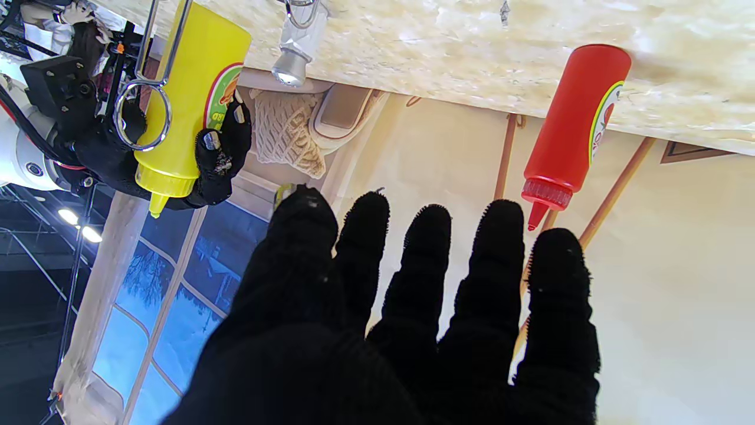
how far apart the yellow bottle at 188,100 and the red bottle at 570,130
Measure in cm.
29.1cm
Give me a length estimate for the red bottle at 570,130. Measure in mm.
158mm or so.
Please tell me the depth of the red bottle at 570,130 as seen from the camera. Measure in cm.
Looks like 26.3cm.
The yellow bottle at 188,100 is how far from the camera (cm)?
About 21.8cm from the camera.
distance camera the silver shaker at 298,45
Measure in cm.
Depth: 33.9cm.
